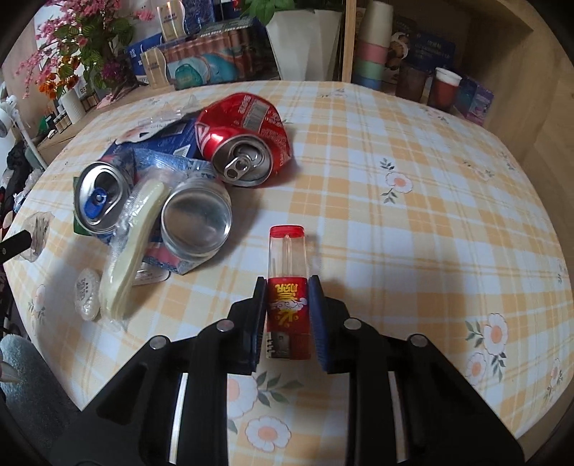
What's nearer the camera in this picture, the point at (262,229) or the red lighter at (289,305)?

the red lighter at (289,305)

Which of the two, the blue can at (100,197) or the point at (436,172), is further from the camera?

the point at (436,172)

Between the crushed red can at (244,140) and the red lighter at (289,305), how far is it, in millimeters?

approximately 122 mm

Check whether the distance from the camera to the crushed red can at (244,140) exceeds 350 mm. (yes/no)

no

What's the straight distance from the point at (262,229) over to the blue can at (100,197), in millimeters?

approximately 128 mm

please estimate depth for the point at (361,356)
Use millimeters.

approximately 60 mm

